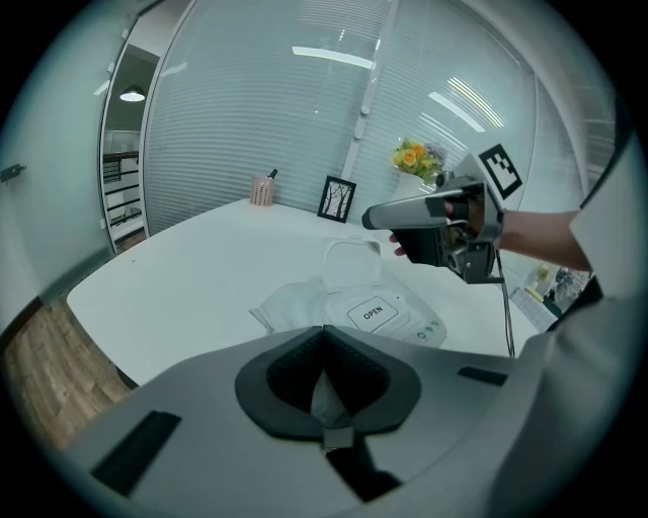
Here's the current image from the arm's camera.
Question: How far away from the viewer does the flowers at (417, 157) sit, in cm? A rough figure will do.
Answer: ~34 cm

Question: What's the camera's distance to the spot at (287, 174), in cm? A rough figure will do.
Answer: ~54 cm

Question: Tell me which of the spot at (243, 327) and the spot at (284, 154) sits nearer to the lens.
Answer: the spot at (243, 327)

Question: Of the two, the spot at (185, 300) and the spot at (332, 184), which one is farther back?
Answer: the spot at (332, 184)

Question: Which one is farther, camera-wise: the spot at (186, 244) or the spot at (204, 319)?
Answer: the spot at (186, 244)

